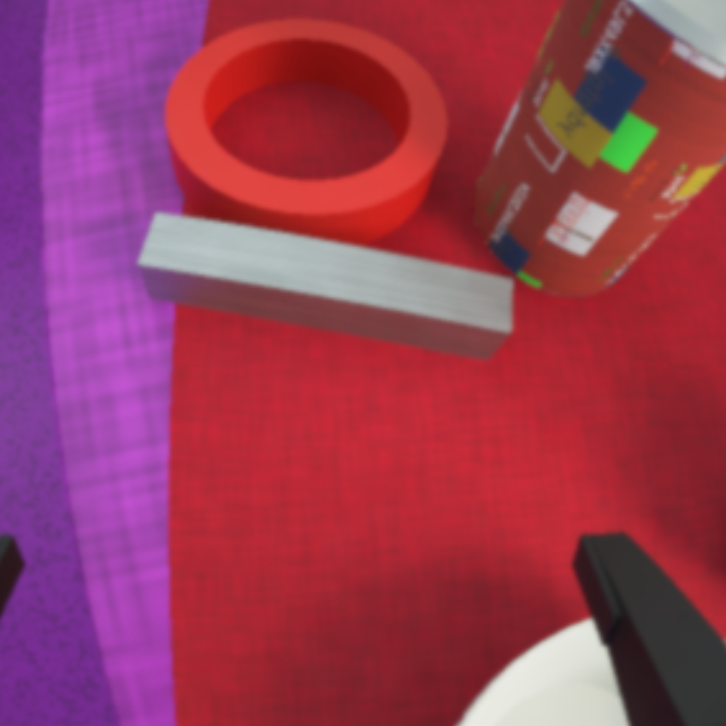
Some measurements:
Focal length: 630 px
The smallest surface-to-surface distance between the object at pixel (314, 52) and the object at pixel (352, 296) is 0.7 centimeters.
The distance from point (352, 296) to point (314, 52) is 11.9 centimeters.
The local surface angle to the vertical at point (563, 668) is 37 degrees.
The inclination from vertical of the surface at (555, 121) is 0 degrees.
